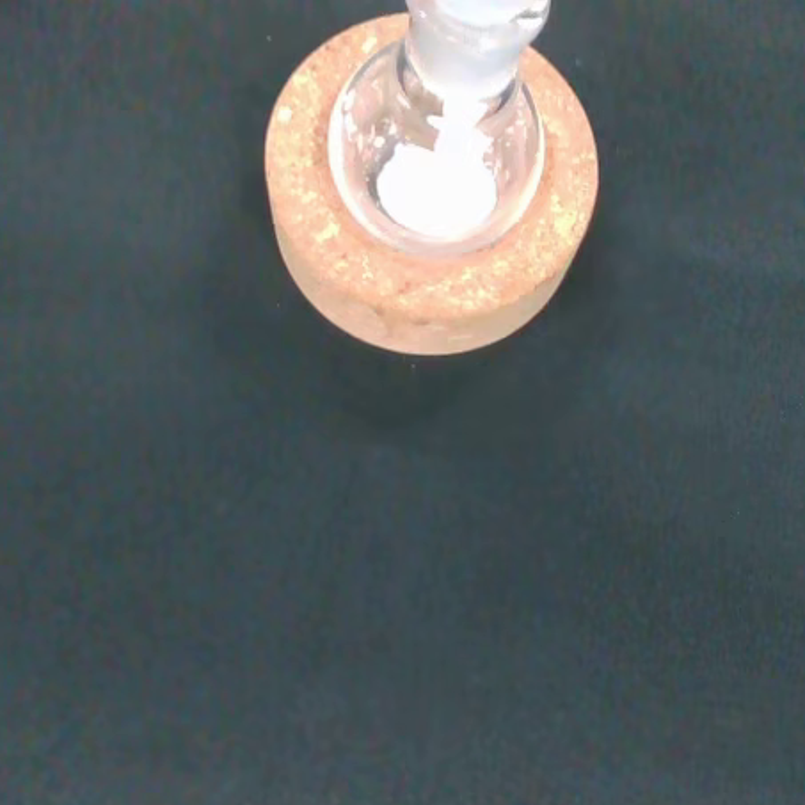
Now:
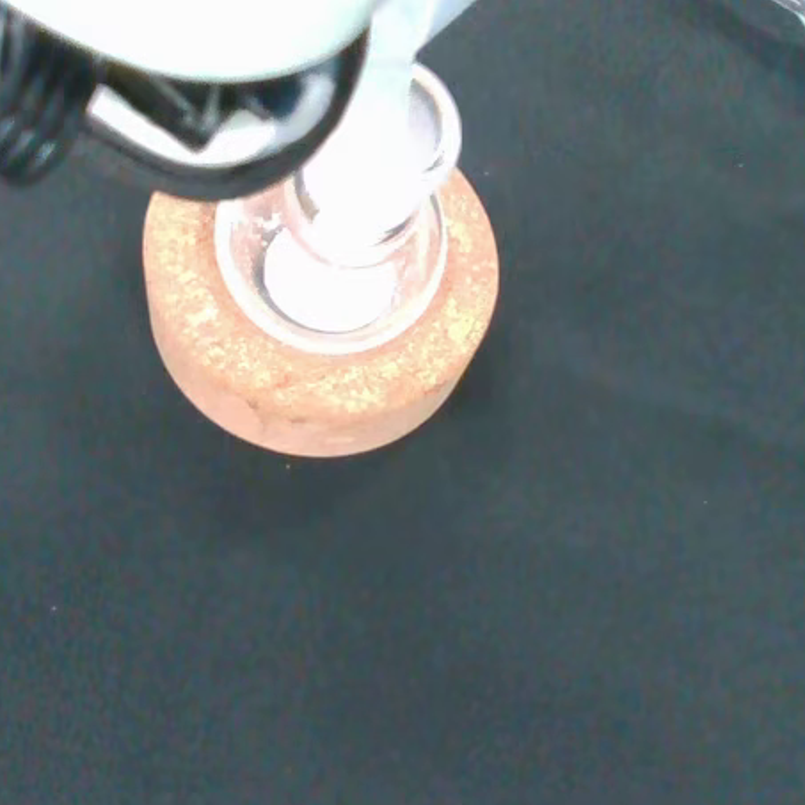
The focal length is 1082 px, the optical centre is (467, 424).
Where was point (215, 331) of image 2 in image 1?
[339, 246]
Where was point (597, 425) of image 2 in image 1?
[705, 302]
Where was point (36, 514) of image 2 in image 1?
[197, 425]
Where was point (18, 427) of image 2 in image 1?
[172, 348]
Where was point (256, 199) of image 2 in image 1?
[366, 113]
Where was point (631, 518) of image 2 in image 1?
[743, 389]
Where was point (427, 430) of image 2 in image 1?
[540, 321]
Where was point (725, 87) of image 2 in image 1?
out of view
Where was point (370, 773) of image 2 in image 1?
[513, 636]
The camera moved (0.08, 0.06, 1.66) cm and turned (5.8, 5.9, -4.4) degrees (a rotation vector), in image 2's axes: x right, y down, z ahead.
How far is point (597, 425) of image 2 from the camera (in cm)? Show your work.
Same point in image 1: (705, 302)
Lens distortion: small
With the camera's turn undone = (705, 302) rotated by (-5.8, -5.9, 4.4) degrees = (594, 427)
Parallax in x = 594 - 597 = -3 px, too small to triangulate
Depth ~ 27.7 cm
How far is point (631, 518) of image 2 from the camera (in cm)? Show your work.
Same point in image 1: (743, 389)
Lens distortion: small
With the camera's turn undone = (743, 389) rotated by (-5.8, -5.9, 4.4) degrees = (625, 515)
Parallax in x = 625 - 631 = -6 px, too small to triangulate
Depth ~ 27.1 cm
